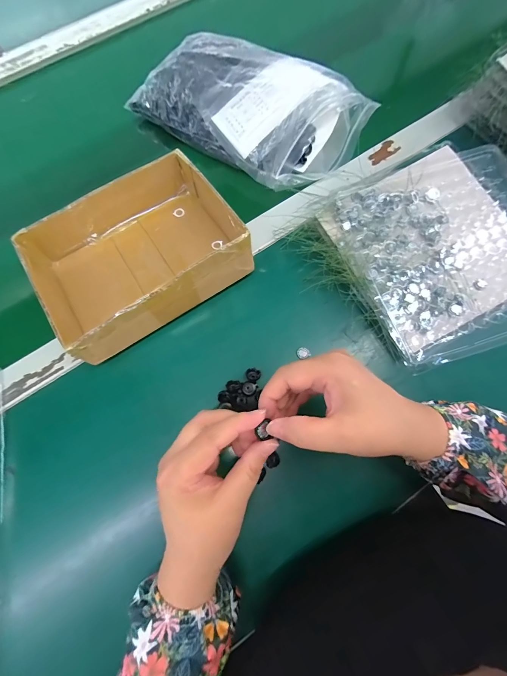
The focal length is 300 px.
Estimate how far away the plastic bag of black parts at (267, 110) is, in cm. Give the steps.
Edge pixels: (164, 58), (351, 158)
True size ≈ 26.9 cm
Size in the image = √((351 - 164)² + (158 - 58)²) = 212 px
Depth = focal length · true size / size in the image = 300 · 26.9 / 212 = 38.1 cm
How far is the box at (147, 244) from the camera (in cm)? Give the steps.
Edge pixels: (44, 312), (233, 210)
True size ≈ 23.2 cm
Size in the image = √((233 - 44)² + (312 - 210)²) = 215 px
Depth = focal length · true size / size in the image = 300 · 23.2 / 215 = 32.4 cm
